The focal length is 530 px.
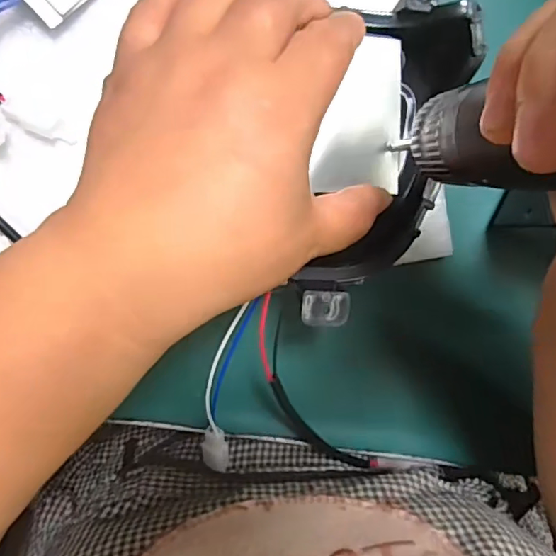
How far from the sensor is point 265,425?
0.296 metres

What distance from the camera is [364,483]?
0.262m

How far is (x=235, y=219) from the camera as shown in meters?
0.163

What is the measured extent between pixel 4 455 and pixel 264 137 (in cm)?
13.0

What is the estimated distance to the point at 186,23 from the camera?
6.76 inches

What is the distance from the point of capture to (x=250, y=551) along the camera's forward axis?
220mm

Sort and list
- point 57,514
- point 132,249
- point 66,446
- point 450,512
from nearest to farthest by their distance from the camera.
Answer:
point 132,249
point 66,446
point 450,512
point 57,514

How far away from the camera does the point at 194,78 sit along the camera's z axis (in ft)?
0.530

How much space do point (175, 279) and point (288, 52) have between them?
8.3 cm

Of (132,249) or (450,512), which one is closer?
(132,249)

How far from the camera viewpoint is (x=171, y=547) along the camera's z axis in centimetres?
22.1

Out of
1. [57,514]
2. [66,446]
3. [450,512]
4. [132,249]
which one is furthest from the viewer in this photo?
[57,514]

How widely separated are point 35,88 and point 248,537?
9.11 inches

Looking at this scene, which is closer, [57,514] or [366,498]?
[366,498]

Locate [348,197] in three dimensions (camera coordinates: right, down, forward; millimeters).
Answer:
(28, -32, 209)

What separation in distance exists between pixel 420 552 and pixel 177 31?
21.4cm

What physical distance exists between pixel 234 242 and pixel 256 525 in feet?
0.438

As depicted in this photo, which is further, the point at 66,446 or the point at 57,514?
the point at 57,514

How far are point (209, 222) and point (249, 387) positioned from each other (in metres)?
0.154

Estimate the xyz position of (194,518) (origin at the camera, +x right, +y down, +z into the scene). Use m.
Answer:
(-0.037, 0.103, 0.236)

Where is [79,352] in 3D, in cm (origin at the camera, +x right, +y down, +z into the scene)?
(-6.0, 2.2, 15.8)

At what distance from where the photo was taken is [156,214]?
0.510ft

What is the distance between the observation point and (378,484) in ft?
0.859
